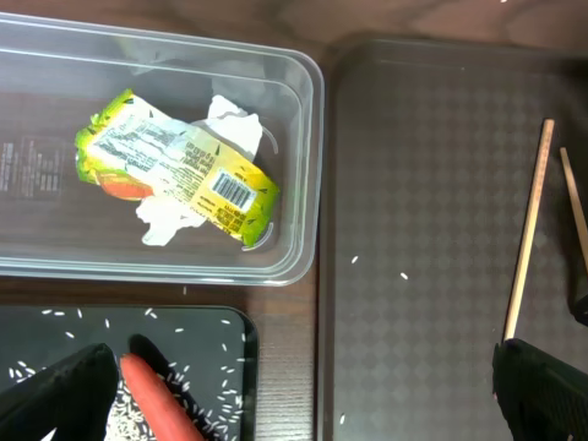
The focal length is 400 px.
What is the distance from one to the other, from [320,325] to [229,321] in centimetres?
7.1

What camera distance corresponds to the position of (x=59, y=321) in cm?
29.3

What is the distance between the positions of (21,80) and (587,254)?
47.8cm

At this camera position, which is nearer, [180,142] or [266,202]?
[180,142]

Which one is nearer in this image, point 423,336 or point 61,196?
point 61,196

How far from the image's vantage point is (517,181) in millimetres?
338

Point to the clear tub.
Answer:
[309, 146]

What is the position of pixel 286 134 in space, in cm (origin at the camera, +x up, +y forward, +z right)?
(6.8, 31.5, -0.6)

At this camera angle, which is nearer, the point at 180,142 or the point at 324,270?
the point at 180,142

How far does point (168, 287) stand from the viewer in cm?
30.4

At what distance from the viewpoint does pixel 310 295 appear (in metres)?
0.317

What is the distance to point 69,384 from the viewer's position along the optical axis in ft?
0.257

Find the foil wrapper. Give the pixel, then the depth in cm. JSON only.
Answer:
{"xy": [175, 172], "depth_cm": 26.7}

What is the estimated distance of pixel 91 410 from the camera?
86 millimetres

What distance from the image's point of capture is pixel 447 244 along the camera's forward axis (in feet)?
1.077

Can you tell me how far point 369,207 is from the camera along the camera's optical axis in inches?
12.72

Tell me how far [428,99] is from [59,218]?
306 millimetres

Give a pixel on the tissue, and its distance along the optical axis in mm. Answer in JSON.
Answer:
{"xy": [232, 123], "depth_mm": 289}

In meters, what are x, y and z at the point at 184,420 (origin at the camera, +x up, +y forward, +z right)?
(-0.142, 0.282, -0.078)

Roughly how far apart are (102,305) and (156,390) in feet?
0.245
